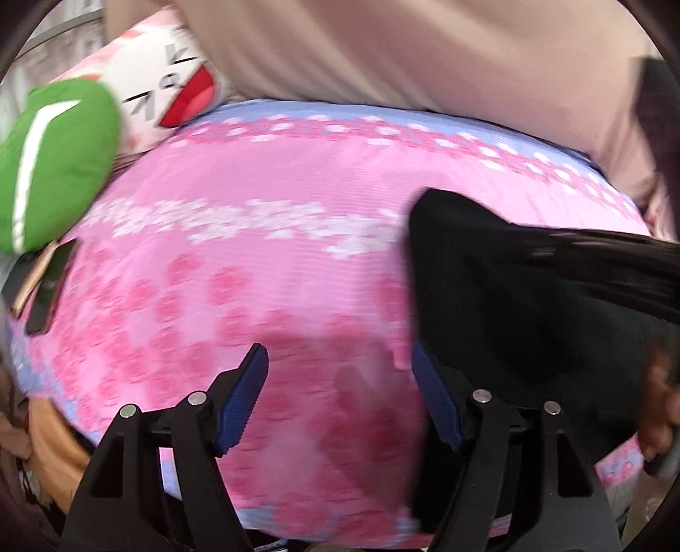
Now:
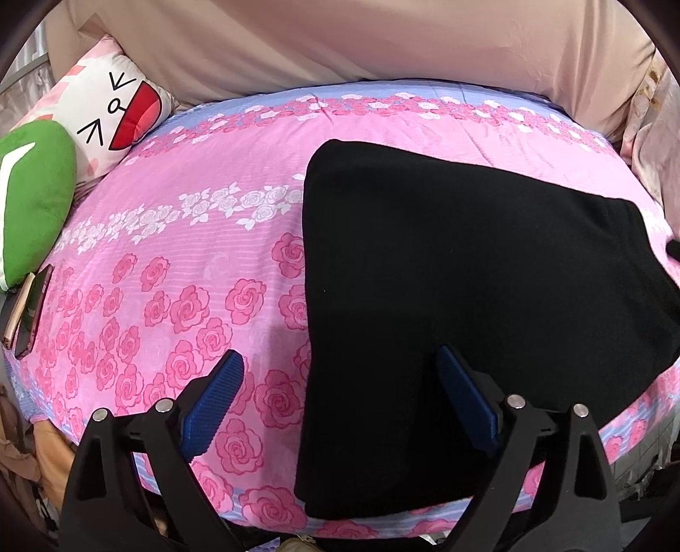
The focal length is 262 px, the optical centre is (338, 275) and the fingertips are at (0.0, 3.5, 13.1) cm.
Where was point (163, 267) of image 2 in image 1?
[236, 281]
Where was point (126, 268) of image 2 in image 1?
[184, 270]
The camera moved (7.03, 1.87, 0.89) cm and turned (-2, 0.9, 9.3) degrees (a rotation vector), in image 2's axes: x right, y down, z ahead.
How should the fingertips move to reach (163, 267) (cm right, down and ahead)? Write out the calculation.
Same point in image 1: (236, 281)
Lens distortion: too large to triangulate
Estimated depth ≈ 19.7 cm
Right of the camera ≈ -15.7 cm
Down from the camera ≈ -0.8 cm
From the fingertips = (right, down, depth) − fingertips = (-15.7, -0.8, 19.7) − (0.0, 3.5, 13.1) = (-15.7, -4.3, 6.6) cm
Is that point where the fingertips would close? no
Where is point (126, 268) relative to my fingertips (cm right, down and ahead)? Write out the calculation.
Same point in image 1: (184, 270)
Lens distortion: too large to triangulate
Estimated depth ≈ 20.1 cm
Right of the camera ≈ -21.6 cm
Down from the camera ≈ -0.7 cm
From the fingertips = (right, down, depth) − fingertips = (-21.6, -0.7, 20.1) − (0.0, 3.5, 13.1) = (-21.6, -4.2, 7.0) cm
Is that point where the fingertips would close? no
